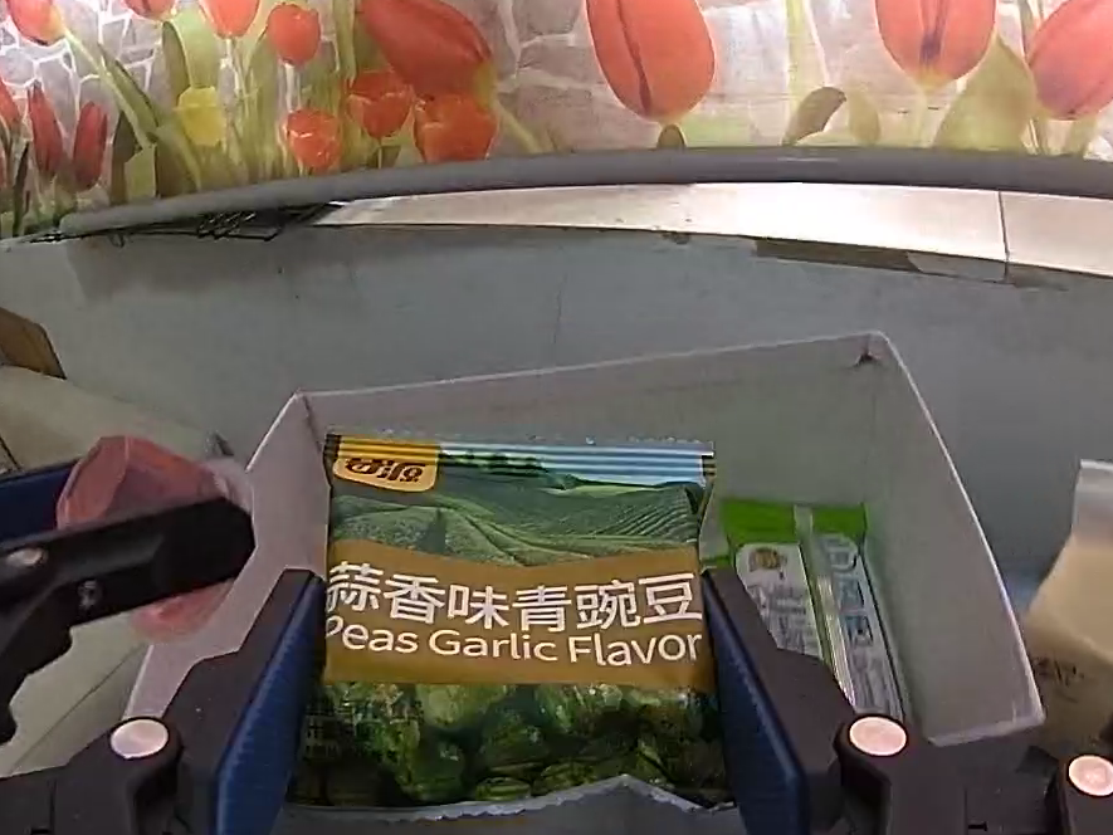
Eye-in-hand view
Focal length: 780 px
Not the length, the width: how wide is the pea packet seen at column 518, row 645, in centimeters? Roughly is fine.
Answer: I'd put it at 6 cm.
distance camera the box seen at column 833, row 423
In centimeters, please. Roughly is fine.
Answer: Somewhere near 35 cm.
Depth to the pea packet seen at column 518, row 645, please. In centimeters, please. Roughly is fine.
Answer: I'd estimate 10 cm.
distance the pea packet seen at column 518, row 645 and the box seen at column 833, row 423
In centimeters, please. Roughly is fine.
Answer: ~29 cm
